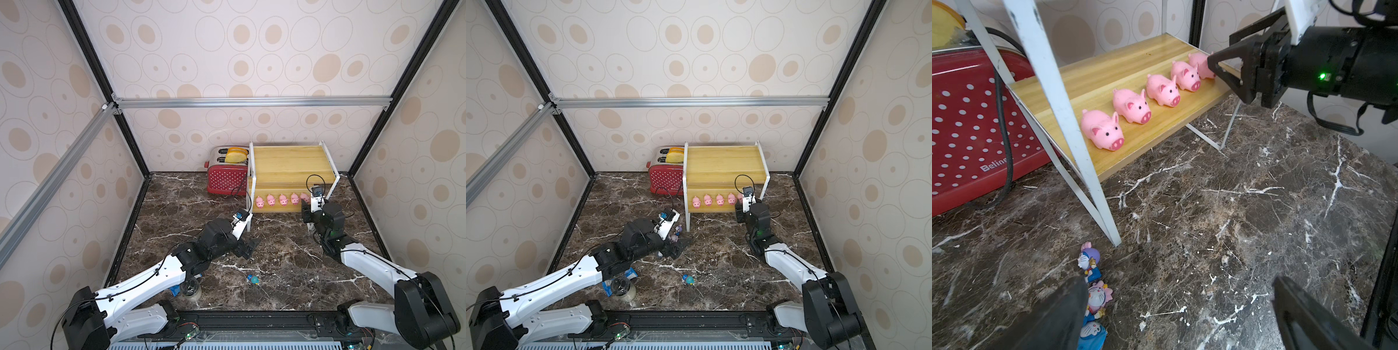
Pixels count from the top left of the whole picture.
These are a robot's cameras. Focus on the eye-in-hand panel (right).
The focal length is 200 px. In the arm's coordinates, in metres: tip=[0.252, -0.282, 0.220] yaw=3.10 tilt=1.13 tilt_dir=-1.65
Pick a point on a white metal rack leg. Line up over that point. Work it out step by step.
White metal rack leg: pixel (1071, 136)
Spot straight below the gripper: (1167, 319)
Error right in the picture ~ -0.079 m
Error up in the picture ~ 0.088 m
Picture right, in the arm's axes = (cos(yaw), sin(yaw)) = (cos(3.10), sin(3.10)) = (-0.999, 0.042)
Picture up, in the arm's axes = (-sin(yaw), cos(yaw)) = (-0.042, -0.999)
Move = error right * picture right + error up * picture up = -0.079 * (-0.999, 0.042) + 0.088 * (-0.042, -0.999) = (0.075, -0.091) m
Target = tip + move = (0.252, -0.282) + (0.075, -0.091) = (0.327, -0.373) m
Distance to move = sqrt(0.075**2 + (-0.091)**2) = 0.118 m
Lined up before moving (within 0.02 m)? 0.118 >= 0.02, so no
